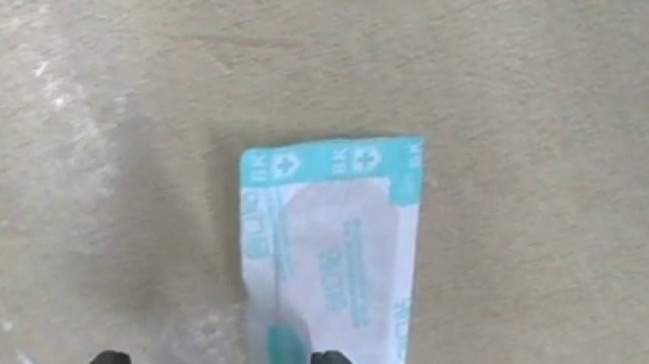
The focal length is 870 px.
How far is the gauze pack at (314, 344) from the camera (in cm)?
16.0
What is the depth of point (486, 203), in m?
0.151
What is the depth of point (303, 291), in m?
0.155
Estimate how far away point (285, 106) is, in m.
0.145
